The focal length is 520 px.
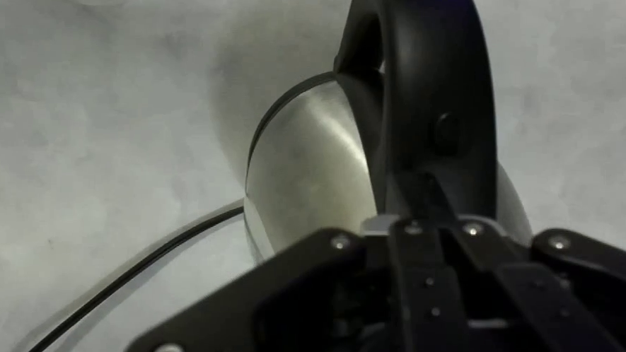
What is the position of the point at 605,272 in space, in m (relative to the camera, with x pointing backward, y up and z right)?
(-0.109, -0.020, 0.061)

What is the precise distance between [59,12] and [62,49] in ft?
0.086

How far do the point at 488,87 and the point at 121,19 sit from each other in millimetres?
287

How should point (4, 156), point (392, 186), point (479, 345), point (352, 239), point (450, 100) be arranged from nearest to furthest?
point (479, 345), point (352, 239), point (392, 186), point (450, 100), point (4, 156)

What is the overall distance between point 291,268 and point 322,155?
0.151 metres

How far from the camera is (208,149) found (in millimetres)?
404

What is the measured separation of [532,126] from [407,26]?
276 millimetres

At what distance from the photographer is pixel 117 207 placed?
1.352ft

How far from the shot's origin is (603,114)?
1.390 ft

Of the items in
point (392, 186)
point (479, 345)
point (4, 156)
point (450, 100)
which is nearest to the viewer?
point (479, 345)

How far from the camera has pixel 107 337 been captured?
44.5cm

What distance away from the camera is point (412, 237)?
12.5 centimetres

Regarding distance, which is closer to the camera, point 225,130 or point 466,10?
point 466,10

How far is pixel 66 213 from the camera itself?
0.410 metres

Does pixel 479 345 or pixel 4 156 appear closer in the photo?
pixel 479 345

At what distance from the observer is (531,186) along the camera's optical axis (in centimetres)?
43.8

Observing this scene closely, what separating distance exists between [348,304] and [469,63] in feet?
0.342

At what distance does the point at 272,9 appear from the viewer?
0.378 m

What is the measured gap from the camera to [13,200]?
0.404m

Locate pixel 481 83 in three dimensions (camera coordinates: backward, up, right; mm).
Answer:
(-184, 33, 60)

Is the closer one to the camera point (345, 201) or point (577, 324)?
point (577, 324)

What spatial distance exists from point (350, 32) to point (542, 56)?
0.201m

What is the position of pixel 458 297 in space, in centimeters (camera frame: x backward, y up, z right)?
(-9.5, -2.2, 2.6)
